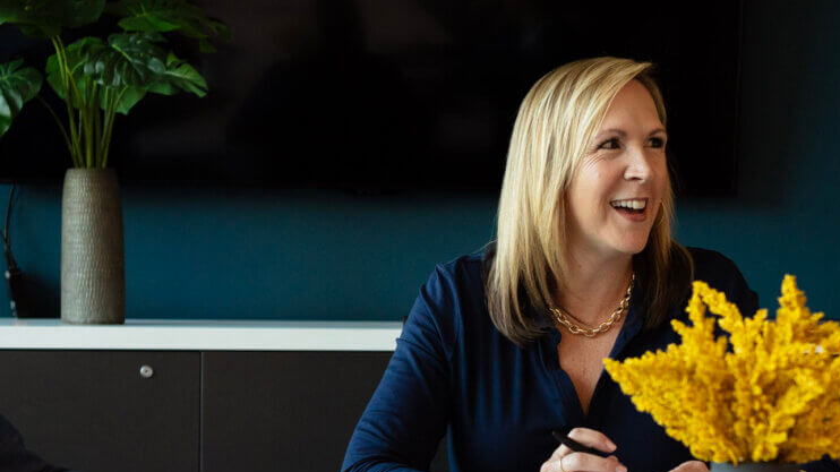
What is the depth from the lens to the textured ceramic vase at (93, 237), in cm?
255.9
